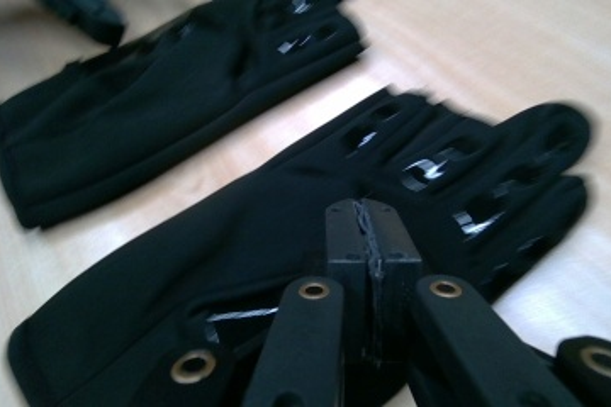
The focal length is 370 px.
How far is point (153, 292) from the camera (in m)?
0.12
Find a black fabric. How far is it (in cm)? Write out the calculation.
Location: (476, 187)
Endpoints: (15, 330), (584, 146)
Apparent span = √((584 − 15)² + (330 − 146)²) = 598 px
Real span ≈ 22.3 cm
Distance = focal length × real span ÷ apparent span = 370 × 22.3 ÷ 598 = 13.8 cm
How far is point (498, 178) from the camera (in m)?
0.13
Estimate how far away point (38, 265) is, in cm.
15.1
